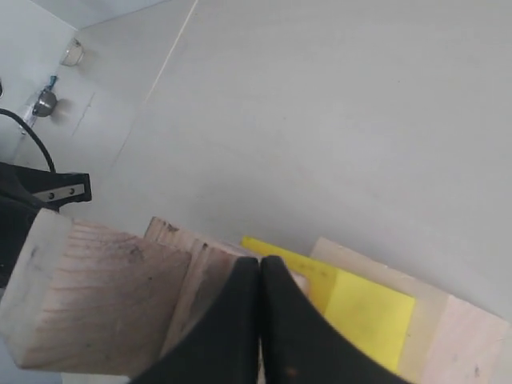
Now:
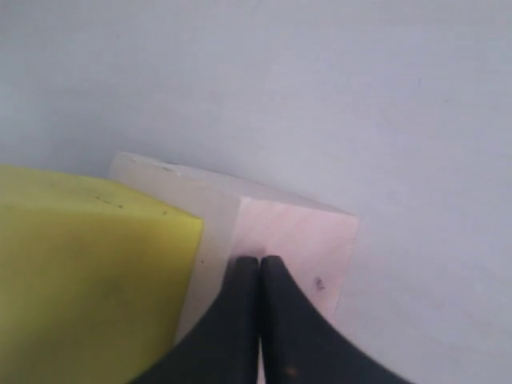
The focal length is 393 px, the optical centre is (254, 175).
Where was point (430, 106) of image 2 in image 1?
out of view
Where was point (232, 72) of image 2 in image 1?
[392, 177]
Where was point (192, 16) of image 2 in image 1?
[360, 121]
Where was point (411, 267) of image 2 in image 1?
out of view
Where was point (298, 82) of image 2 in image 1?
[456, 203]
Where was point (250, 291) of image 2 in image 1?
on the gripper
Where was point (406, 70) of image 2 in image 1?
out of view
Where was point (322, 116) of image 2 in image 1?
[477, 237]
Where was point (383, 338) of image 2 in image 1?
out of view
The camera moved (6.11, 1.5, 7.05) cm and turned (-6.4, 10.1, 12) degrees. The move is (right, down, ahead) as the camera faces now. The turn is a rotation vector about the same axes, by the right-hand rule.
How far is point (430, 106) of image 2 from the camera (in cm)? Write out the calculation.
Match in image 1: out of view, so can't triangulate
Depth ≈ 16.5 cm
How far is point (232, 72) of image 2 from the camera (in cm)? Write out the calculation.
Match in image 1: (392, 177)
Lens distortion: small
Without the rotation = (392, 177) rotated by (6.4, -10.1, -12) degrees = (312, 113)
Shift in x = 312 − 232 = 80 px
Pixels from centre = 312 − 254 = 58 px
Depth = (focal length × move right − pixels from centre × move ahead) ÷ shift = (393 × 6.11 − 58 × 7.05) ÷ 80 = (2401.23 − 408.9) ÷ 80 = 1992.33 ÷ 80 = 24.9 cm
